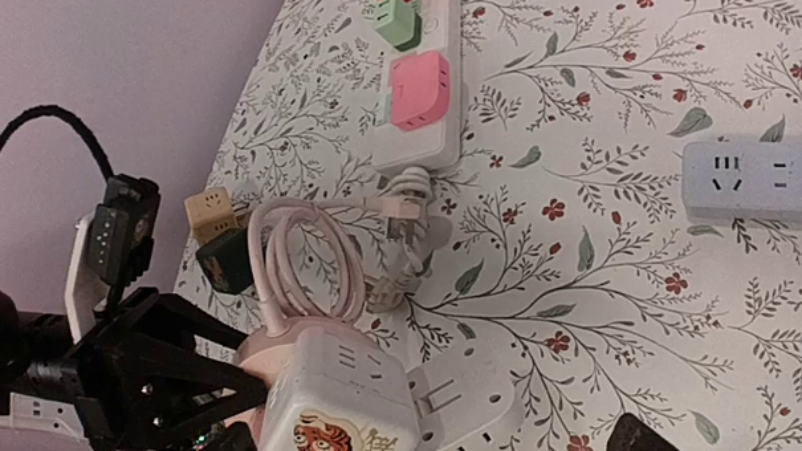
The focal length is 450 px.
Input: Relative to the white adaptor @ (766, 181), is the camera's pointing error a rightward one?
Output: No.
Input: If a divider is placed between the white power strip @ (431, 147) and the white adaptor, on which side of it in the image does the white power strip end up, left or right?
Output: Left.
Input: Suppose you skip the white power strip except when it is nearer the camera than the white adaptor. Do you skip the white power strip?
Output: Yes.
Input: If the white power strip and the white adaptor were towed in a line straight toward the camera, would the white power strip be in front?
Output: No.
